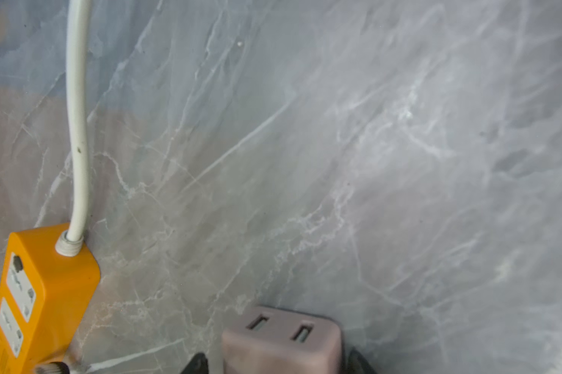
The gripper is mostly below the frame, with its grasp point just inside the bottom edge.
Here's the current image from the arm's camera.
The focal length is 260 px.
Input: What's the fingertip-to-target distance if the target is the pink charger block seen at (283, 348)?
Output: 1.8 cm
